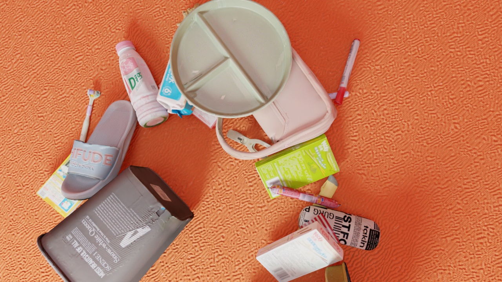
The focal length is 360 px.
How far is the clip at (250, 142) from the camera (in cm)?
78.0
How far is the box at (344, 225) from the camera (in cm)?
73.7
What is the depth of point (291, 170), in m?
0.732
